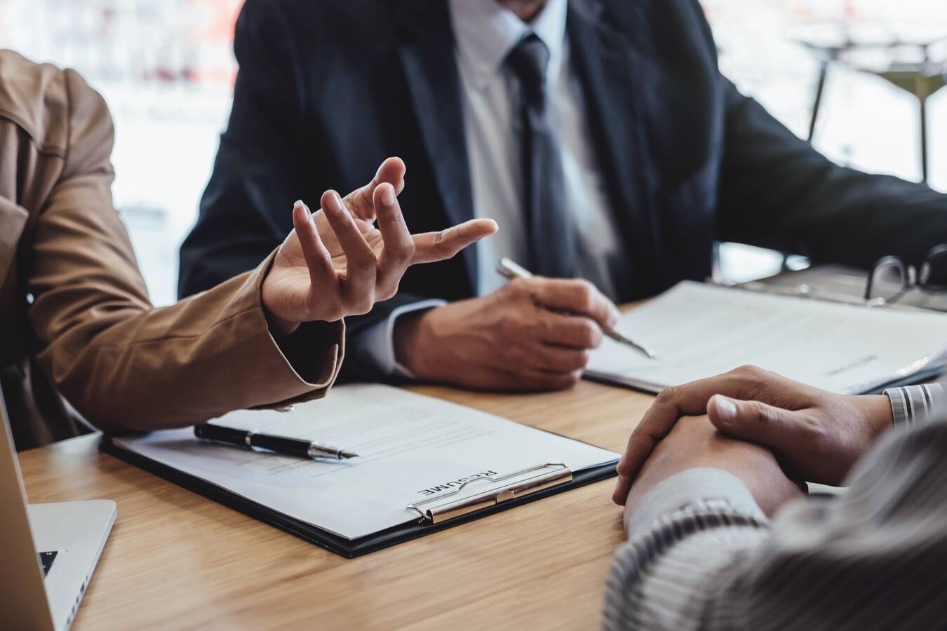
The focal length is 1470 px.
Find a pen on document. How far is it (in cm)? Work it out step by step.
Pixel: (270, 442)
Edges: (194, 428), (355, 457)
Span in pixels = √((355 − 194)² + (457 − 428)²) = 164 px
Actual span ≈ 12.4 cm
Distance = focal length × actual span ÷ span in pixels = 1470 × 12.4 ÷ 164 = 111.1 cm
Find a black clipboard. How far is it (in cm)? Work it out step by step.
Pixel: (322, 535)
Edges: (99, 447), (614, 474)
Span in pixels = √((614 − 99)² + (474 − 447)²) = 516 px
Actual span ≈ 35.3 cm
Distance = focal length × actual span ÷ span in pixels = 1470 × 35.3 ÷ 516 = 100.6 cm
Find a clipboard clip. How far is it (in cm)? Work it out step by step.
Pixel: (494, 493)
Edges: (407, 508), (570, 470)
Span in pixels = √((570 − 407)² + (508 − 470)²) = 167 px
Actual span ≈ 11.5 cm
Distance = focal length × actual span ÷ span in pixels = 1470 × 11.5 ÷ 167 = 101.2 cm
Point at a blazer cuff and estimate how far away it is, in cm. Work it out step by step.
Pixel: (292, 353)
Edges: (250, 273), (316, 397)
Span in pixels = √((316 − 250)² + (397 − 273)²) = 140 px
Actual span ≈ 10.7 cm
Distance = focal length × actual span ÷ span in pixels = 1470 × 10.7 ÷ 140 = 112.3 cm
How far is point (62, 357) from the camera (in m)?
1.256
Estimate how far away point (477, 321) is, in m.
1.361
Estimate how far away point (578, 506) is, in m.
1.010
